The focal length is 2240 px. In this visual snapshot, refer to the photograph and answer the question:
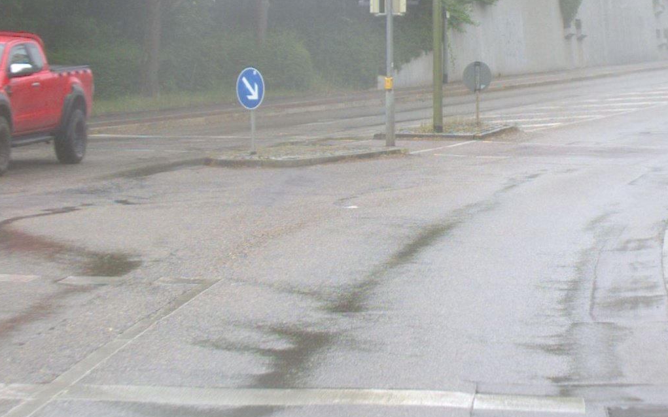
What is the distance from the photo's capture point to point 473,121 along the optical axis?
43.8 m

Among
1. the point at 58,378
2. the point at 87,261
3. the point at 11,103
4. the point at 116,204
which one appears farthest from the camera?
the point at 11,103

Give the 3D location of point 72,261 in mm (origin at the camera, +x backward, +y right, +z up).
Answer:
(-18480, -2146, -432)

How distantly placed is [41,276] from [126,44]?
3870cm

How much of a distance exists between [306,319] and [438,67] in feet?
180

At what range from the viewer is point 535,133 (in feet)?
142

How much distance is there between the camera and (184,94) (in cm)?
5904

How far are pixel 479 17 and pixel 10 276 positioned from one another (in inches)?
2228

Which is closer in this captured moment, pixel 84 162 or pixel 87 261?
pixel 87 261

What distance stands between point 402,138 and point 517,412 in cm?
3041

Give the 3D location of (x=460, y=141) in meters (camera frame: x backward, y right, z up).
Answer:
(-40.58, 2.29, 1.20)

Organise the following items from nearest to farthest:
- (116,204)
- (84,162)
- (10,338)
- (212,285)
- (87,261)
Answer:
(10,338)
(212,285)
(87,261)
(116,204)
(84,162)

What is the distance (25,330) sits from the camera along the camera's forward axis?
1409 centimetres

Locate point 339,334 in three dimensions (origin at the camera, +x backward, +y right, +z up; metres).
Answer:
(-14.01, 0.03, -0.78)

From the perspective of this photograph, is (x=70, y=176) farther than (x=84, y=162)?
No

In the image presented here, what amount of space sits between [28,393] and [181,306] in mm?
4281

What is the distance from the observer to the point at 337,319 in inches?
589

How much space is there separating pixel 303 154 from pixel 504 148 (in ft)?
19.3

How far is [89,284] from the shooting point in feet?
55.8

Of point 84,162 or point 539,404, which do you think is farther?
point 84,162

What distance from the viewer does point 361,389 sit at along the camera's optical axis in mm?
11403

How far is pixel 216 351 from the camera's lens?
13.1m

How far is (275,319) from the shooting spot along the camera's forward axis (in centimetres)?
1476
